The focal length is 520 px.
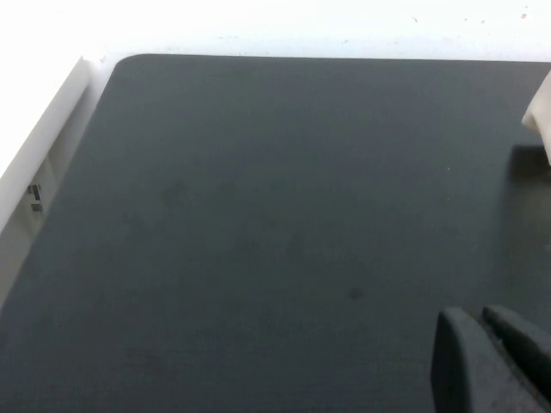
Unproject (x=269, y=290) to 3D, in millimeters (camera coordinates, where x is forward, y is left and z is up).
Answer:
(335, 2, -50)

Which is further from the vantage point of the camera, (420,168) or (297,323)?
(420,168)

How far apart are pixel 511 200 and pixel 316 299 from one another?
7.49 inches

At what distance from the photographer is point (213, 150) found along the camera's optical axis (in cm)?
45.5

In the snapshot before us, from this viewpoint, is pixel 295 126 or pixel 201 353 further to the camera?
pixel 295 126

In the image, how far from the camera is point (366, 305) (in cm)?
32.8

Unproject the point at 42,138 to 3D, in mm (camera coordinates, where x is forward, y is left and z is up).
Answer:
(570, 250, 82)

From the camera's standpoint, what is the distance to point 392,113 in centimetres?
51.0

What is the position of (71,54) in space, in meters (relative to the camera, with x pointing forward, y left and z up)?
(0.687, 0.262, 0.208)

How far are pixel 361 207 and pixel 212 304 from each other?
143 mm

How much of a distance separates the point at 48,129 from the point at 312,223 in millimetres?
358

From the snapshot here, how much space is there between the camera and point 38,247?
1.180 feet

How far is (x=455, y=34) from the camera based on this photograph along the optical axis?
68.7 centimetres

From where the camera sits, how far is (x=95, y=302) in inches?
12.77

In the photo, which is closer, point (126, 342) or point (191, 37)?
point (126, 342)

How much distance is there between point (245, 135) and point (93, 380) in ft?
0.85

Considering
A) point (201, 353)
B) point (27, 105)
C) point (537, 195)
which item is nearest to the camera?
point (201, 353)

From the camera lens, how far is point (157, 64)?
0.58 m

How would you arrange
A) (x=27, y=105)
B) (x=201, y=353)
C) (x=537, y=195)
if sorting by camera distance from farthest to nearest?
(x=27, y=105), (x=537, y=195), (x=201, y=353)

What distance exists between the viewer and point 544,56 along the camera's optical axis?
2.320 feet

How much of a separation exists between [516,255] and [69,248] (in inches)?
12.17

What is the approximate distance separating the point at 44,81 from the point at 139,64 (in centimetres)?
13.5

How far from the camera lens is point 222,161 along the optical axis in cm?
44.3
